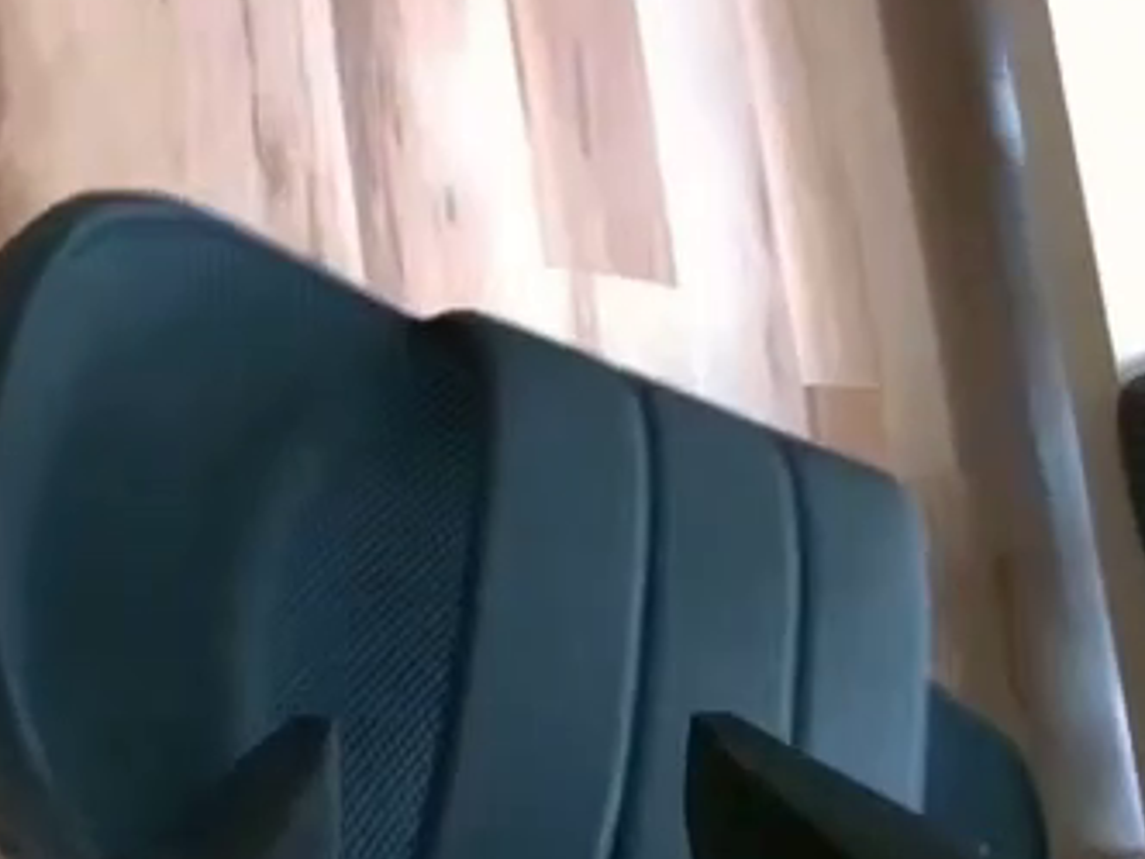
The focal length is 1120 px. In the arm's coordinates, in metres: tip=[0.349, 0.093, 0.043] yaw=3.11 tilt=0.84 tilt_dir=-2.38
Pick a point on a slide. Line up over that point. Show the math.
Slide: pixel (470, 757)
Where the gripper would land: (430, 760)
Error right in the picture ≈ 0.005 m
Error up in the picture ≈ 0.001 m
Picture right, in the arm's axes = (cos(yaw), sin(yaw)) = (cos(3.11), sin(3.11)) = (-1.000, 0.032)
Picture up, in the arm's axes = (-sin(yaw), cos(yaw)) = (-0.032, -1.000)
Move = error right · picture right + error up · picture up = 0.005 · (-1.000, 0.032) + 0.001 · (-0.032, -1.000) = (-0.005, -0.001) m
New position = tip + move = (0.349, 0.093) + (-0.005, -0.001) = (0.344, 0.092) m
Length of the move = √((-0.005)² + (-0.001)²) = 0.005 m
Lined up before moving (within 0.02 m)? 0.005 < 0.02, so yes
